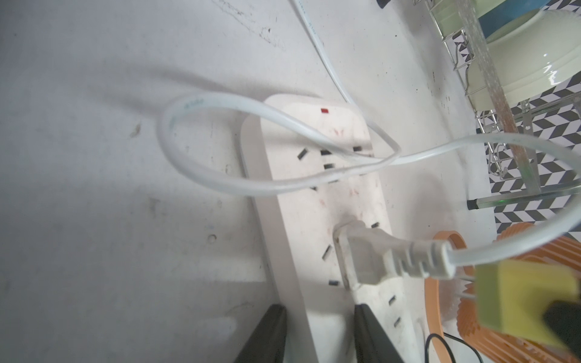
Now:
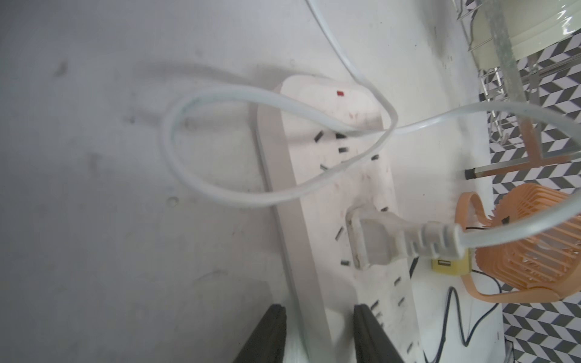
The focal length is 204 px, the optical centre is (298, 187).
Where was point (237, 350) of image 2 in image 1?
on the gripper
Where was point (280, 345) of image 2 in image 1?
on the gripper
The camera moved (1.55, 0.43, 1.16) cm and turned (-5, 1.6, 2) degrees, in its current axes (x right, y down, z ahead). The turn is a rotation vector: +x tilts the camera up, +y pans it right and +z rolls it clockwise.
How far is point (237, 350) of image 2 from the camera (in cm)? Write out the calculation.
In image 1: it moves with the camera, so can't triangulate
Depth ≈ 9.2 cm
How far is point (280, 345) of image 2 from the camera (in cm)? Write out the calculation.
In image 1: it moves with the camera, so can't triangulate
Depth ≈ 8.3 cm
